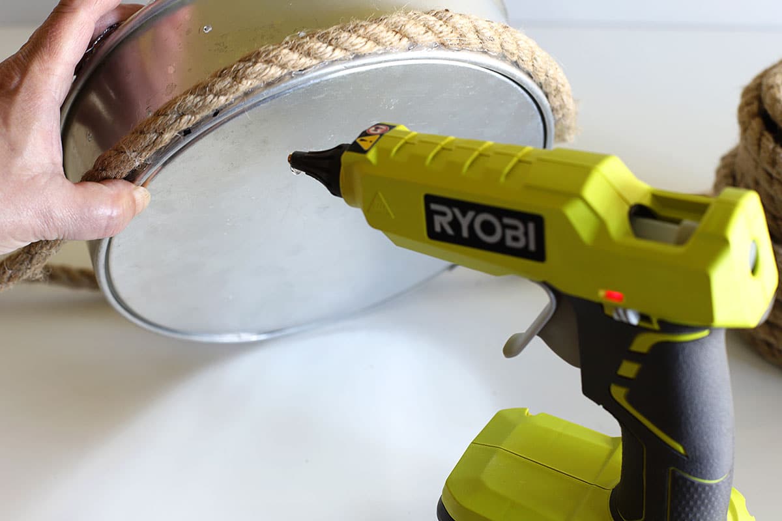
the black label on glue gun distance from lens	0.459 meters
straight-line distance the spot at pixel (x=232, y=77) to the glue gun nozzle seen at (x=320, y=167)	0.064 meters
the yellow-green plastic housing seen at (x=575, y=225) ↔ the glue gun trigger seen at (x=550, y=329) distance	0.080 meters
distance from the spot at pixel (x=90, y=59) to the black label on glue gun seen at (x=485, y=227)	0.238 meters
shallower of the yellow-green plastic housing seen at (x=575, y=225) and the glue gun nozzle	the yellow-green plastic housing
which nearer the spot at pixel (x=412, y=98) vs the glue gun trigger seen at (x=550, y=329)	the glue gun trigger seen at (x=550, y=329)
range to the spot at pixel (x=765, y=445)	0.623 meters
